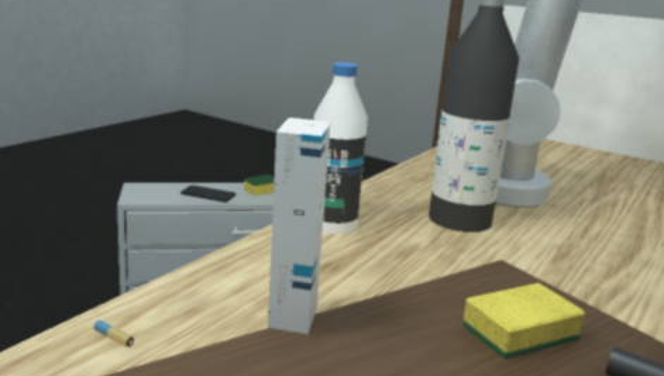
How long would a straight line from the bottle located at (x=343, y=149) to the point at (x=587, y=19) be? Tell me briefly. ~74.6 centimetres
What's the distance between the sponge located at (x=522, y=320) and the point at (x=563, y=165)? Tell me briefly. Somewhere around 67.8 centimetres.
Which is the more faraway one, the battery located at (x=113, y=333) or the bottle located at (x=343, y=149)? Answer in a sentence. It would be the bottle.
From this vantage point, how far off is the point at (x=340, y=133)? Tell me briefly. Somewhere near 80.2 centimetres.
Say the depth of the point at (x=332, y=154). Tell me briefly. Roughly 81.3 centimetres from the viewpoint.
Find the depth of the sponge located at (x=522, y=320). Answer in a sentence. The camera is 61.5 centimetres from the sponge located at (x=522, y=320).
What's the z-distance of the point at (x=551, y=159) from the camera? Tell me briefly. Maybe 125.5 centimetres.
From the camera, how far is the point at (x=563, y=323)? Tell me briefly. Roughly 63.0 centimetres.
